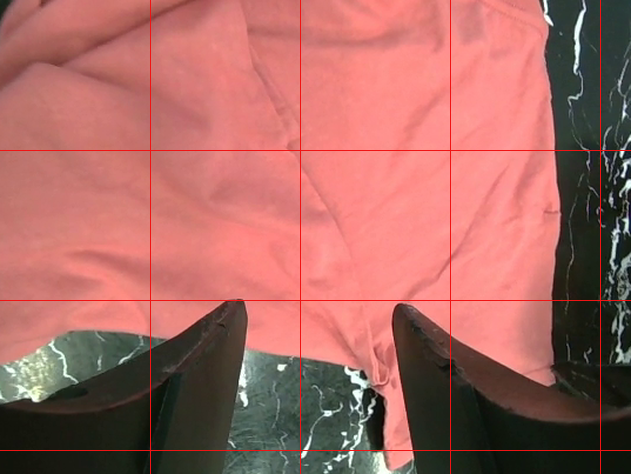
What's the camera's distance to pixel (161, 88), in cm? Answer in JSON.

{"value_cm": 22.8}

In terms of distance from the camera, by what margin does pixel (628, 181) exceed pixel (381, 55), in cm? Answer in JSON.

{"value_cm": 13.0}

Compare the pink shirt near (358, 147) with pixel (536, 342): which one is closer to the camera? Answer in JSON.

{"value": "pink shirt near (358, 147)"}

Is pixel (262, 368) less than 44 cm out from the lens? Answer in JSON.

{"value": true}

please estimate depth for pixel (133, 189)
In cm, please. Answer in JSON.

{"value_cm": 24.0}

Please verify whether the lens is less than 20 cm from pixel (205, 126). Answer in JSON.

{"value": false}

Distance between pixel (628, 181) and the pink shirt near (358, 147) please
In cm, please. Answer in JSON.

{"value_cm": 29.4}

